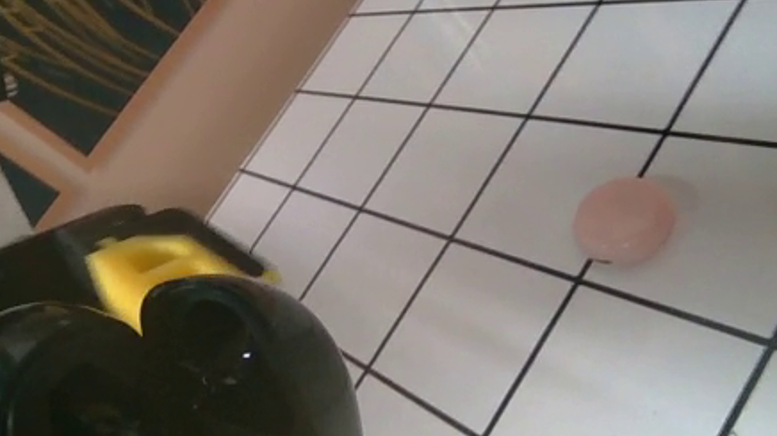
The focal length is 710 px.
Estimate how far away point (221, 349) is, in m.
0.077
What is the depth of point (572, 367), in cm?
35.3
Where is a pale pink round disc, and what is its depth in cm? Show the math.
Position in the image: (624, 219)
Endpoints: (575, 216), (676, 226)
Size in the image = √((676 - 575)² + (226 - 216)²) = 101 px
True size ≈ 5.0 cm
Depth = focal length × true size / size in the image = 710 × 5.0 / 101 = 35.1 cm
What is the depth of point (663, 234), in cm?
35.4
